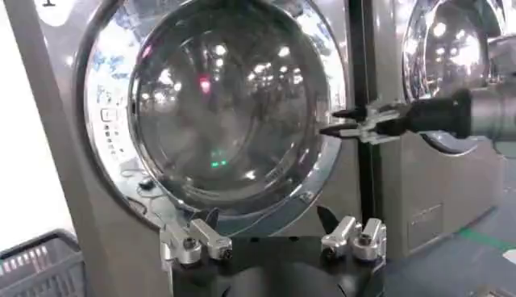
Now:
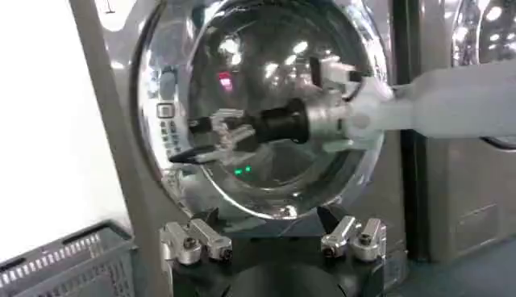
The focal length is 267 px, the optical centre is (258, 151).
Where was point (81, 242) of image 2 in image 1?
[23, 256]
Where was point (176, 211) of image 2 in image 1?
[127, 219]
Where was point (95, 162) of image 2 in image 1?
[42, 167]
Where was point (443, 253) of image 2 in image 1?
[397, 251]
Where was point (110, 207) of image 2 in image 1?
[59, 216]
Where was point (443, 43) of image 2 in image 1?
[395, 54]
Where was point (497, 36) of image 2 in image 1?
[442, 50]
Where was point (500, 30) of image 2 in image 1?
[444, 44]
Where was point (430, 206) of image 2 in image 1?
[384, 208]
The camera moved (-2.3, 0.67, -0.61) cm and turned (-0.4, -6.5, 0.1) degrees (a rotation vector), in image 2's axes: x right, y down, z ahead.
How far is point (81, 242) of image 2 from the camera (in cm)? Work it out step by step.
Match in image 1: (23, 256)
Lens distortion: small
Corrected for the turn = (23, 256) rotated by (0.4, 6.5, -0.1) degrees = (73, 245)
Shift in x = 73 − 81 = -8 px, too small to triangulate
Depth by eye ≈ 96.3 cm
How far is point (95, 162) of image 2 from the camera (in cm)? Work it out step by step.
Match in image 1: (42, 167)
Lens distortion: small
Corrected for the turn = (42, 167) rotated by (0.4, 6.5, -0.1) degrees = (88, 164)
Shift in x = 88 − 95 = -7 px, too small to triangulate
Depth by eye ≈ 98.2 cm
